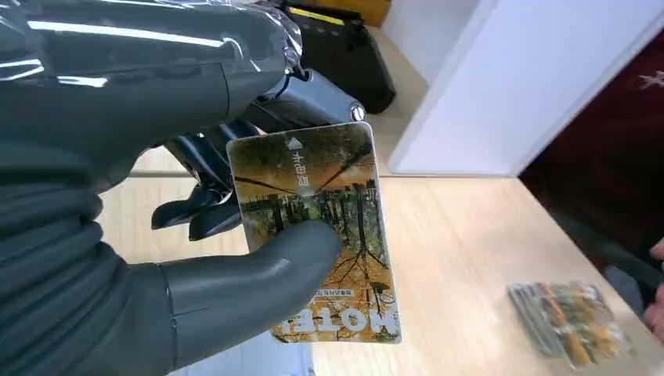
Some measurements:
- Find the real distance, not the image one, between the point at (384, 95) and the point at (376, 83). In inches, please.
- 0.7 inches
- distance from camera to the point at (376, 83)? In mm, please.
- 434 millimetres
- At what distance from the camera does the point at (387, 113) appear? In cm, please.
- 45.7 centimetres
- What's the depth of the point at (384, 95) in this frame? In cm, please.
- 43.7 centimetres
